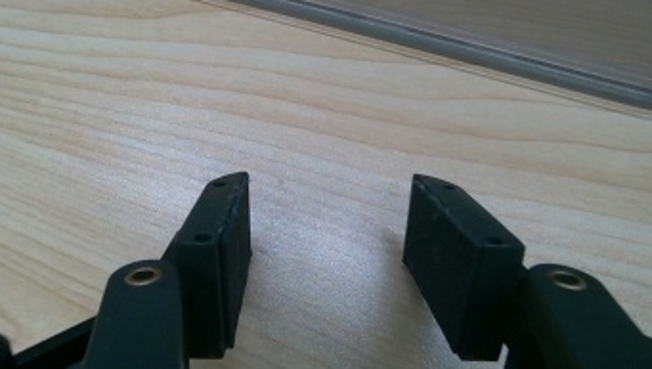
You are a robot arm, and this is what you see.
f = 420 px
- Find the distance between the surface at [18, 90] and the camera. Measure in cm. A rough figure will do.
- Roughly 13 centimetres from the viewpoint.
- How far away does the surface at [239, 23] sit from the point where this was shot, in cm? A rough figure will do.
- That's 16 centimetres.
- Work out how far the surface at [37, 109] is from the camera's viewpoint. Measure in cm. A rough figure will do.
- I'd estimate 13 centimetres.
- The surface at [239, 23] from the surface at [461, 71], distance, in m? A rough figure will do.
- About 0.08 metres.
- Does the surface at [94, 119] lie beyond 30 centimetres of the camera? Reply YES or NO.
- NO
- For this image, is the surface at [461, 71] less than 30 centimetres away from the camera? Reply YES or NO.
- YES
